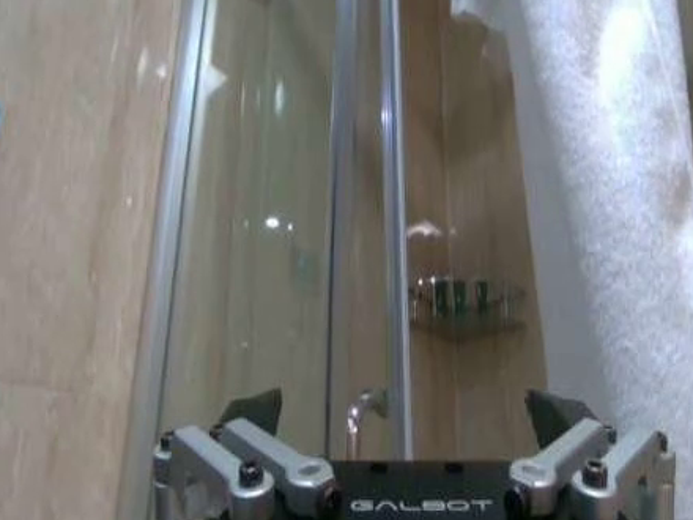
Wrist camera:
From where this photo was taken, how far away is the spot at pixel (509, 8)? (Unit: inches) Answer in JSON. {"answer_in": 16.6}
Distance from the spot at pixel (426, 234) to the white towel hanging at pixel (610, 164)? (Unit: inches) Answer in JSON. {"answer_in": 44.5}
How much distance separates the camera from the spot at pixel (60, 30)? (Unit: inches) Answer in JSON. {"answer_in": 31.7}
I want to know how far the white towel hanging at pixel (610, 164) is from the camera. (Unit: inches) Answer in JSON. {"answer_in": 13.0}
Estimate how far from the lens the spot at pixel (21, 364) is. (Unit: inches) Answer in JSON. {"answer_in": 28.0}
